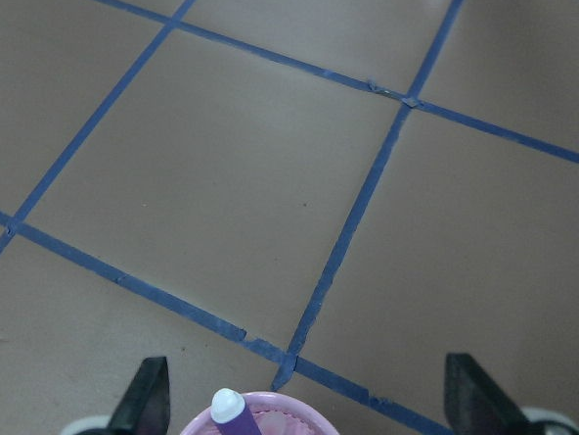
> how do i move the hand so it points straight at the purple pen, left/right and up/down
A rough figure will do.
3 cm to the left, 4 cm down.
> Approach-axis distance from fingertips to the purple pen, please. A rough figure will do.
3 cm.
